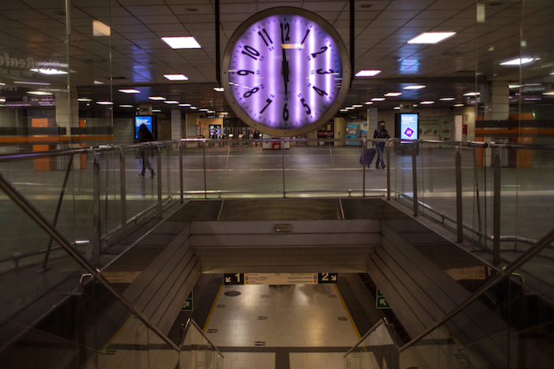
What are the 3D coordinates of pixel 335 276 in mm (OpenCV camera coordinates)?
(1188, 1891, 9695)

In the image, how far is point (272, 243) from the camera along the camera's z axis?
7.36 meters

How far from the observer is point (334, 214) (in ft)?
24.3

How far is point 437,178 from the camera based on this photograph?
232 inches

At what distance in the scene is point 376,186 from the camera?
27.0 feet

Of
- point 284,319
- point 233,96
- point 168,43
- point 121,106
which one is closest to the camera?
point 233,96

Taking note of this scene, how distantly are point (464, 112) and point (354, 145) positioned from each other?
3254 cm

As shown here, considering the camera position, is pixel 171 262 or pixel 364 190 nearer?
pixel 171 262

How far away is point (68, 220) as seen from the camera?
3.80m

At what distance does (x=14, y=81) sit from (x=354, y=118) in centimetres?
4057

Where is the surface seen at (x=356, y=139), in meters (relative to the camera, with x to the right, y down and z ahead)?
(1.39, -0.79, 8.28)

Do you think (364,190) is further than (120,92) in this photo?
No

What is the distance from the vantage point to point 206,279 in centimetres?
1527

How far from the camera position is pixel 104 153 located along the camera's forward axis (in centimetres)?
419

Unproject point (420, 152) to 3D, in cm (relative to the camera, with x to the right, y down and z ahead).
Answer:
(193, -43, 639)

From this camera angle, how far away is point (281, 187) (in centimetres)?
843

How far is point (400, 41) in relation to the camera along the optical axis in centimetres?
1045

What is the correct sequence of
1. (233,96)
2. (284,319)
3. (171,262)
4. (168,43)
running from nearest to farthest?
1. (233,96)
2. (171,262)
3. (168,43)
4. (284,319)

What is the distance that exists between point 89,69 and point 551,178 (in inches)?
516

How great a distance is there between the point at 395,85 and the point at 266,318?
38.3 feet

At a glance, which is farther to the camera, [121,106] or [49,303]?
[121,106]

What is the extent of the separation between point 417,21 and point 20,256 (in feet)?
25.2

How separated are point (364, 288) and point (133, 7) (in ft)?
31.9
